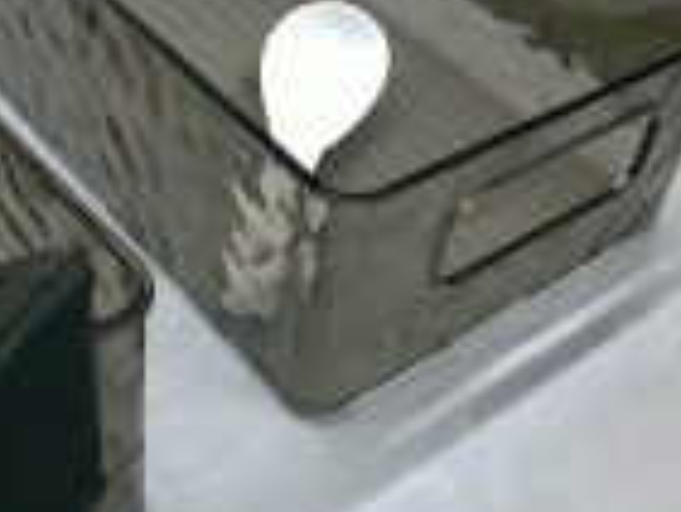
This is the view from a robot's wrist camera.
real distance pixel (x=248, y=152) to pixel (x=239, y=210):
2 centimetres.
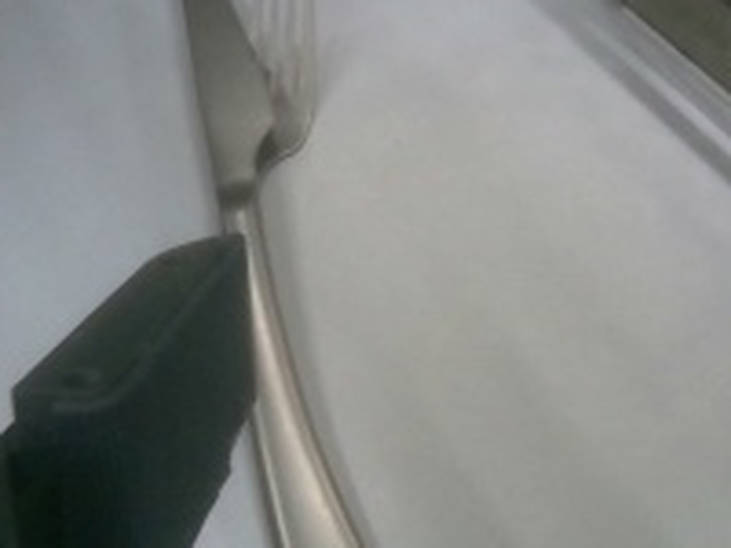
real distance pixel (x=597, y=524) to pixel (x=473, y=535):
3 centimetres.
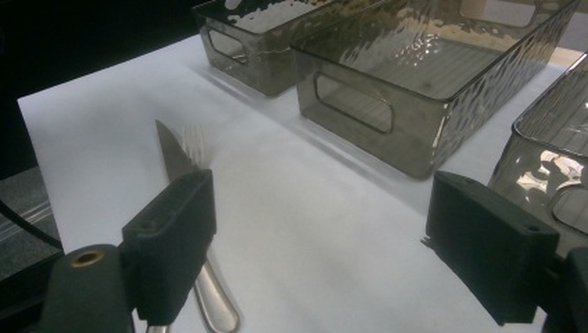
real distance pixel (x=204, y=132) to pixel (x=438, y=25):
35 centimetres.
